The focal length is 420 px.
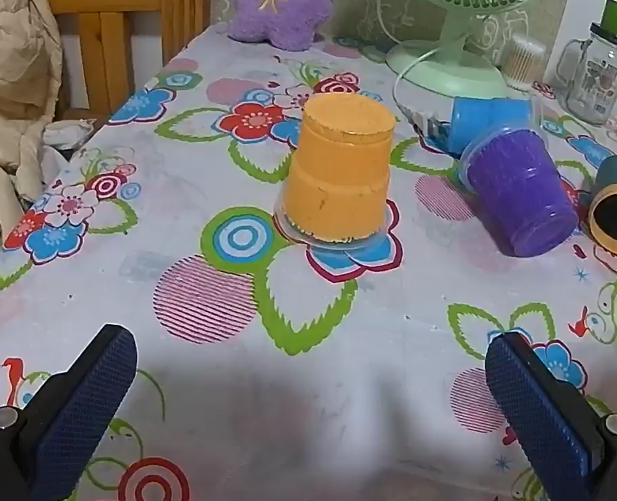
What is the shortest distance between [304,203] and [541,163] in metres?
0.171

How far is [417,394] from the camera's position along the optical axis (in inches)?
7.86

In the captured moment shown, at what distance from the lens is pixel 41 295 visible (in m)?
0.208

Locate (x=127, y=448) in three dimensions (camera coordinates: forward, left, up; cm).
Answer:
(16.1, 8.0, -9.0)

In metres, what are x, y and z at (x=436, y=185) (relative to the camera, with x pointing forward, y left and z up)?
(0.330, -0.104, 0.052)

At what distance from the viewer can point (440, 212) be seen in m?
0.305

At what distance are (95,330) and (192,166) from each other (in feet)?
0.505

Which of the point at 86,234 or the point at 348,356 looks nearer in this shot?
the point at 348,356

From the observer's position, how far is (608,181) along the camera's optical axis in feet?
0.951

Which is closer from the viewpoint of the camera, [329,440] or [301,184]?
[329,440]

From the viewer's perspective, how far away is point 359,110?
232 millimetres

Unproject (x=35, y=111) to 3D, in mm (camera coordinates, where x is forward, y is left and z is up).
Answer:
(589, 475, 228)

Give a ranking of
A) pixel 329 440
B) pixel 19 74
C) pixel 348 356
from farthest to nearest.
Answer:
pixel 19 74
pixel 348 356
pixel 329 440

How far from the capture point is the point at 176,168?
0.305m

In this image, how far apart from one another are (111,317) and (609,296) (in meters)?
0.336

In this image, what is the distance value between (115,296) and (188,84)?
10.94 inches

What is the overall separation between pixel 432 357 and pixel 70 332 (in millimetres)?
193

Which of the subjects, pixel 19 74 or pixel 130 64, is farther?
pixel 130 64

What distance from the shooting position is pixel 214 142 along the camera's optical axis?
336 mm

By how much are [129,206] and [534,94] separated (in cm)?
57.7

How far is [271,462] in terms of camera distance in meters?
0.168

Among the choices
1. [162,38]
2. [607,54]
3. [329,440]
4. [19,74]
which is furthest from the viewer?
[162,38]

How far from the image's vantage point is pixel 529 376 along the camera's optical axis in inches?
3.45
